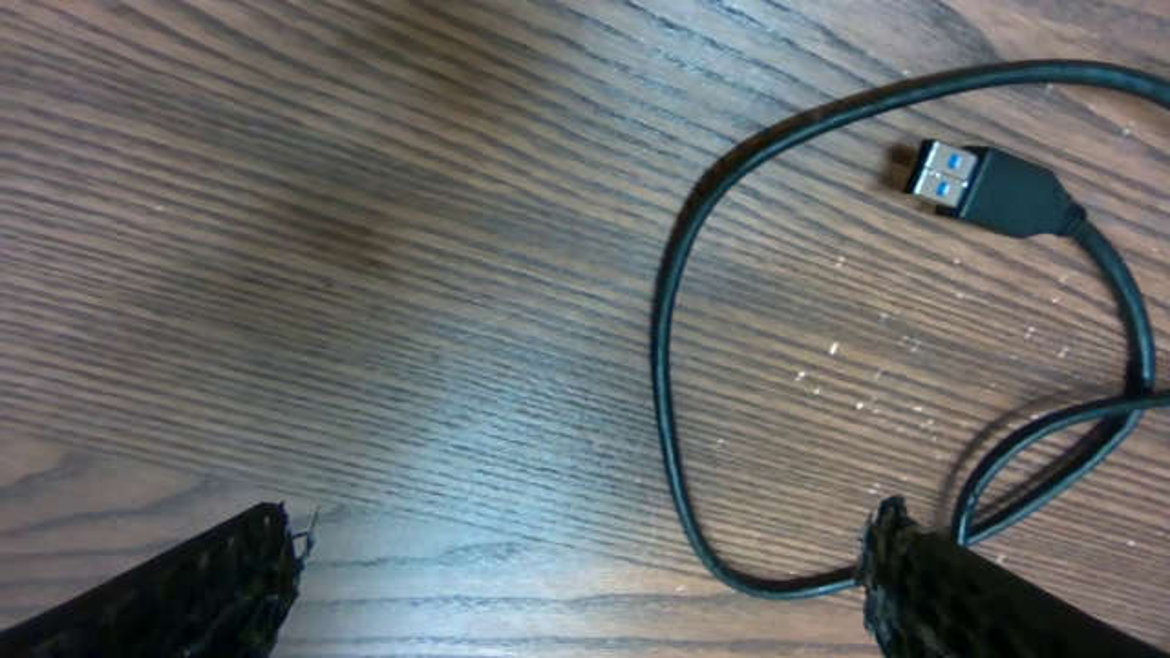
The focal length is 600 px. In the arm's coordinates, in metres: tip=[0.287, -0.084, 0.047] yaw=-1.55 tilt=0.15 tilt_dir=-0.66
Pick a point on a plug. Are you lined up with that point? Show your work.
Plug: at (989, 189)
Going straight down, the gripper lands at: (561, 389)
Offset right in the image: about 0.092 m
Offset up in the image: about 0.050 m
Image right, in the arm's axes = (cos(yaw), sin(yaw)) = (cos(-1.55), sin(-1.55)) = (0.021, -1.000)
Image up, in the arm's axes = (-sin(yaw), cos(yaw)) = (1.000, 0.021)
Move = offset right * image right + offset up * image up = 0.092 * (0.021, -1.000) + 0.050 * (1.000, 0.021) = (0.052, -0.091) m
Target = tip + move = (0.287, -0.084) + (0.052, -0.091) = (0.339, -0.175) m
Length of the move = sqrt(0.052^2 + (-0.091)^2) = 0.105 m
Lined up (within 0.02 m)? 0.105 >= 0.02, so no
